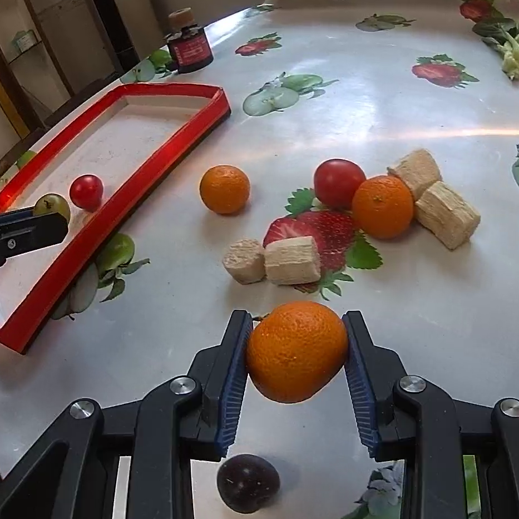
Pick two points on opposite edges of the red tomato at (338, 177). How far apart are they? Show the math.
Real size: about 3.2 cm
Opposite edges: (324, 204), (348, 160)
Apparent size = sqrt((348 - 324)^2 + (204 - 160)^2) = 50 px
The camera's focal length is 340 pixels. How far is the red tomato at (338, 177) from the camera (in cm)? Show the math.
Depth = focal length * real size / apparent size = 340 * 3.2 / 50 = 21.8 cm
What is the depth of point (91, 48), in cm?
170.4
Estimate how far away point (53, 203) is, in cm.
17.1
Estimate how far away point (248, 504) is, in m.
0.11
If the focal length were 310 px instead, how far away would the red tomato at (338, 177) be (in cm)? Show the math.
Depth = focal length * real size / apparent size = 310 * 3.2 / 50 = 19.8 cm
